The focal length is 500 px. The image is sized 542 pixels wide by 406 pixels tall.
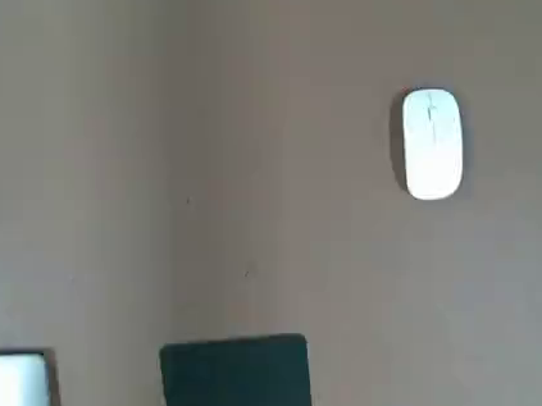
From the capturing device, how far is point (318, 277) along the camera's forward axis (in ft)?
1.750

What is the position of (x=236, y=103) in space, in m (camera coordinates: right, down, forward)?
(-0.036, -0.103, 0.528)

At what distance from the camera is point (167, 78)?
52.8cm

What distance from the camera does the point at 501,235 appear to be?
0.530 m

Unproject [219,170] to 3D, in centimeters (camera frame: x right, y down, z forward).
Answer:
(-5.4, -3.3, 53.1)

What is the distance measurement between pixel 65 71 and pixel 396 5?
349mm

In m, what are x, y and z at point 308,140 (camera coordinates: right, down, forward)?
(0.039, -0.065, 0.529)

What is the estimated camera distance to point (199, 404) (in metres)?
0.538

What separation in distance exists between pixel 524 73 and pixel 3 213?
57.2cm

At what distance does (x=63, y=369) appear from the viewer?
540 mm

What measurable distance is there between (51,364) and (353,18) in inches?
19.49

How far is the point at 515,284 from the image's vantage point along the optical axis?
0.531 m

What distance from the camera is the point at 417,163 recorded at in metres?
0.510

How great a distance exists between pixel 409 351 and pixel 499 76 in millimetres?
307

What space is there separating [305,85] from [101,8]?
8.84 inches

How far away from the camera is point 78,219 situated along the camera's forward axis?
1.753 feet

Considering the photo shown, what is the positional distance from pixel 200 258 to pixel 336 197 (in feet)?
0.523

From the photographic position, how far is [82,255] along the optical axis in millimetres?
536
